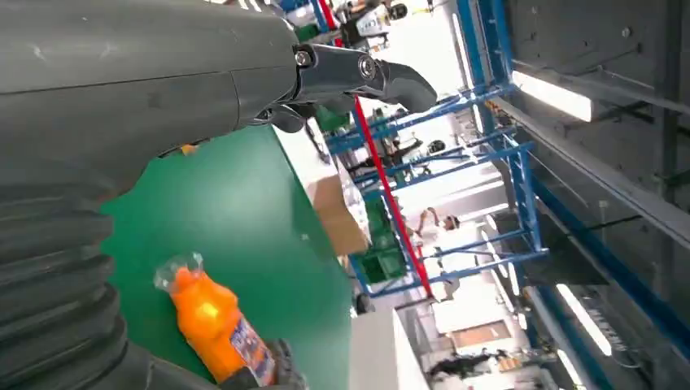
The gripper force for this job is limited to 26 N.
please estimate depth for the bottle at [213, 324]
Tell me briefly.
About 44.8cm.
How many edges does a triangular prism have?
A triangular prism has nine edges.
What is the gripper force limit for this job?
The gripper force for this job is limited to 26 N.
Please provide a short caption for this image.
Robotic gripper above a green work surface
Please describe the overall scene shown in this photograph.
The photograph shows a tilted view of an indoor workspace, with dark robotic parts in the foreground and an orange item with a printed label over a green surface. Blue metal frames, a red bar, green bins and a cardboard box appear beyond it. Bright strip lights and a dark ceiling are visible on the right side.
